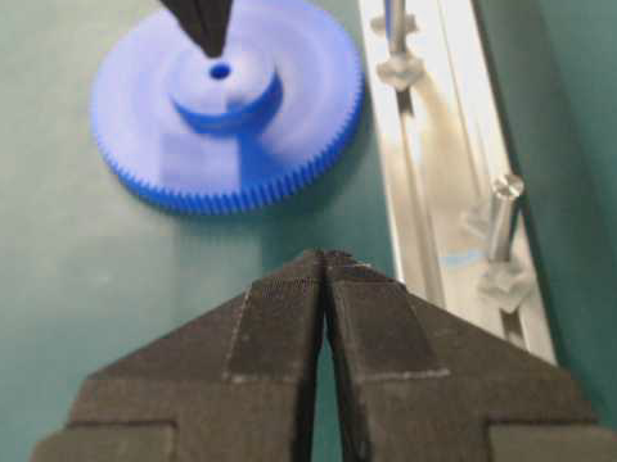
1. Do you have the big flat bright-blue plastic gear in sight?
yes
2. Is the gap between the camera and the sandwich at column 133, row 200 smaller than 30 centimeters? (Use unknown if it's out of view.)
unknown
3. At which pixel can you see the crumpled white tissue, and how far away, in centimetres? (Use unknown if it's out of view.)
unknown
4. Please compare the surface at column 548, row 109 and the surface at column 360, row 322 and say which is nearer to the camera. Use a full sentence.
Between the surface at column 548, row 109 and the surface at column 360, row 322, the one that comes first in depth is the surface at column 360, row 322.
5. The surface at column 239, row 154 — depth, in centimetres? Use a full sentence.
In this image, the depth of the surface at column 239, row 154 is roughly 38.5 centimeters.
